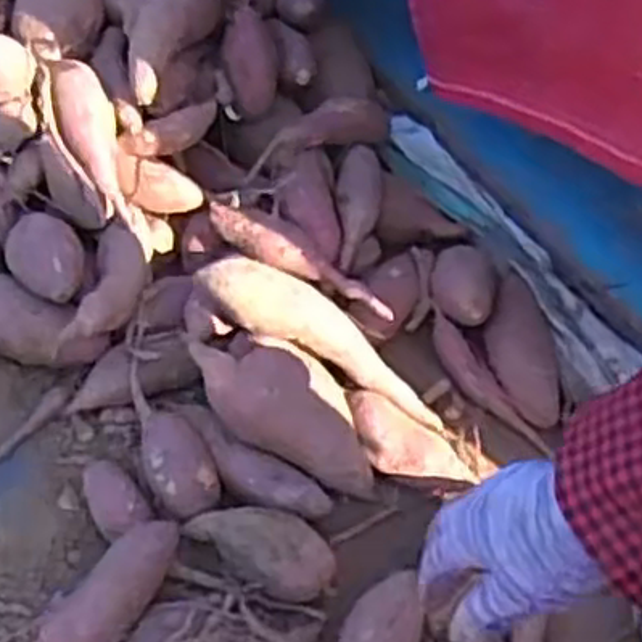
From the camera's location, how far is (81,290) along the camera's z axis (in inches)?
30.41

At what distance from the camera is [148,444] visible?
721mm

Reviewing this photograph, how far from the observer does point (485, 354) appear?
0.829m

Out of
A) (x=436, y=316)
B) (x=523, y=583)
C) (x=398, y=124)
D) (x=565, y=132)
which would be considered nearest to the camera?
(x=523, y=583)

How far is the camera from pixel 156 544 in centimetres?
67.2

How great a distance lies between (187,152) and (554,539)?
46.7 centimetres

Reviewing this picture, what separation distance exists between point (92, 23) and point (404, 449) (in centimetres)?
43.3

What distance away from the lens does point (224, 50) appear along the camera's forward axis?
0.875m

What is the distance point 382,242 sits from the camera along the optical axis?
0.895 meters

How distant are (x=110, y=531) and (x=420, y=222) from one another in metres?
0.380

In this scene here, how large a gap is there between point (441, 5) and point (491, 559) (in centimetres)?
43.4

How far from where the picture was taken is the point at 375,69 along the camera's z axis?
0.977 m

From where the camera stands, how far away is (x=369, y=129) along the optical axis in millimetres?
893

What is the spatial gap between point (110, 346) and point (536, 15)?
0.395 m

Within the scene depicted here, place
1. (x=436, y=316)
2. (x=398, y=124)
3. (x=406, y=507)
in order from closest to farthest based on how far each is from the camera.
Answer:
1. (x=406, y=507)
2. (x=436, y=316)
3. (x=398, y=124)

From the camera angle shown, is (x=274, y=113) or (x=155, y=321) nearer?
(x=155, y=321)

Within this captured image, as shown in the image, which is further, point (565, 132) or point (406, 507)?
point (406, 507)

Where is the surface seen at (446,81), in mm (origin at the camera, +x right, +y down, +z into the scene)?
(97, -186, 791)

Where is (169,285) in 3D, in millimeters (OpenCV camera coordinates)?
(-123, -29, 820)

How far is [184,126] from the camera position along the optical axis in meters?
0.801

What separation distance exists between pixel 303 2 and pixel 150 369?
373 millimetres

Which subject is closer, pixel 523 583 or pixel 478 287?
pixel 523 583

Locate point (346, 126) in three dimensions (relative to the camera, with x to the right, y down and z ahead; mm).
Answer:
(22, -169, 876)
